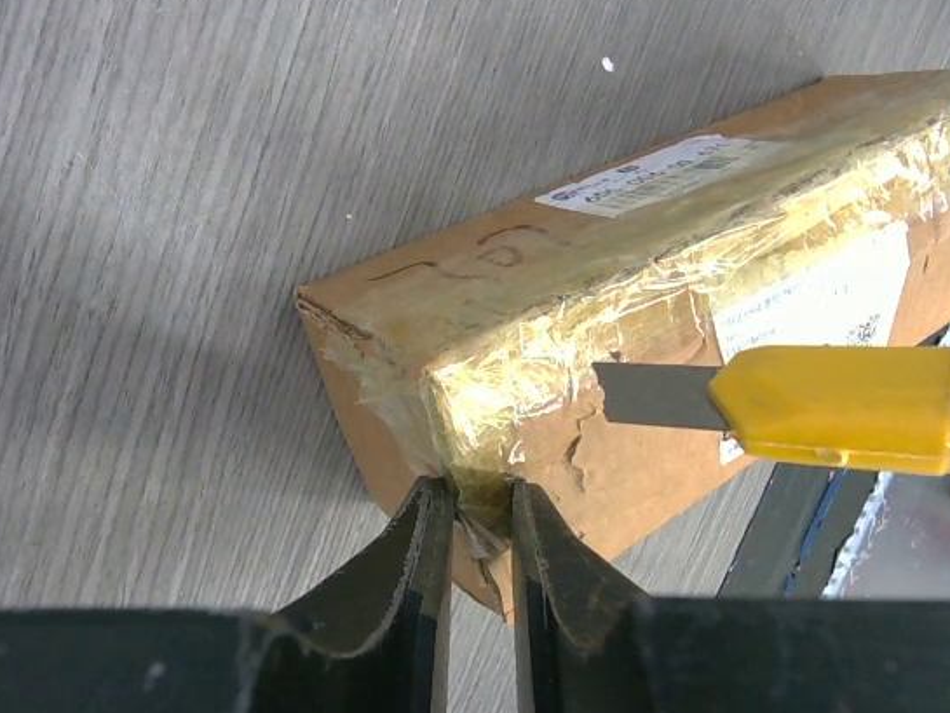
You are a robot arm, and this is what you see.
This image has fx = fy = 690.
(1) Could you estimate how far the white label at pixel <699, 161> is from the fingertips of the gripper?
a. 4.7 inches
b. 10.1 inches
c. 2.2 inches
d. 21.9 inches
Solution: a
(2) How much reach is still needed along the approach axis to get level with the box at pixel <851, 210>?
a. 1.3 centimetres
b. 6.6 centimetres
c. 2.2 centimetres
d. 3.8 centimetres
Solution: b
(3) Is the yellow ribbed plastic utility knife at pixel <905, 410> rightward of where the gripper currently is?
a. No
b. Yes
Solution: b
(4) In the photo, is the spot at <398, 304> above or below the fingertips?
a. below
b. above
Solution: b
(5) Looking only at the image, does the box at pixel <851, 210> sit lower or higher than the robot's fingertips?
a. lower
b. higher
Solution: b
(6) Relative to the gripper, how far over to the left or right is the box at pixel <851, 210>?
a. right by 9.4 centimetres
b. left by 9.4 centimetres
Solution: a
